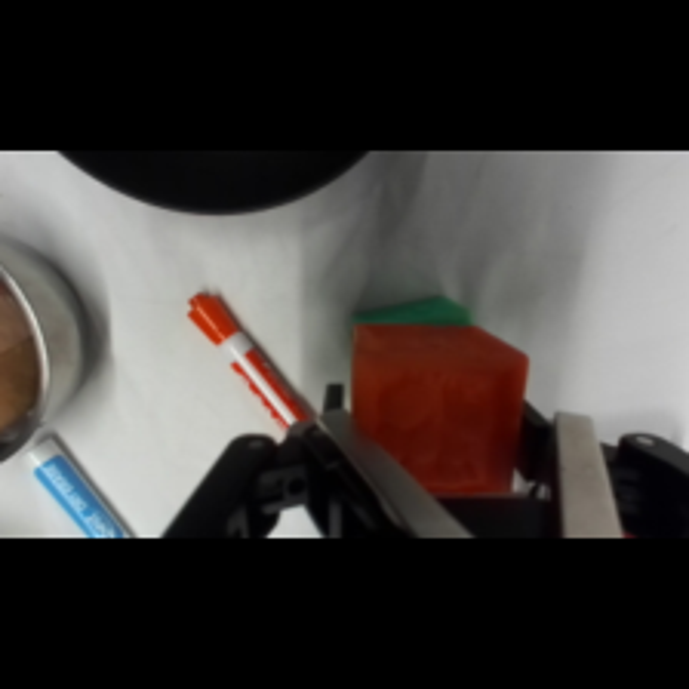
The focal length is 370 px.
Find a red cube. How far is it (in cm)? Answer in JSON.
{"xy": [438, 407], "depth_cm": 11.2}
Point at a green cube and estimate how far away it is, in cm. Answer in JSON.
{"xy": [413, 312], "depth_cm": 19.0}
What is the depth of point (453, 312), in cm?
17.7
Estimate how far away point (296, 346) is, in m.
0.217
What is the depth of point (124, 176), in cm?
14.5
